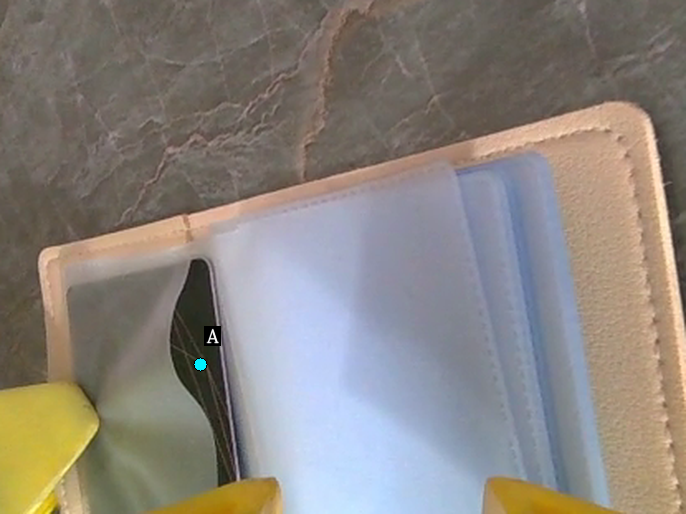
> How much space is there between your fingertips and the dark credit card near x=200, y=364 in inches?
2.7 inches
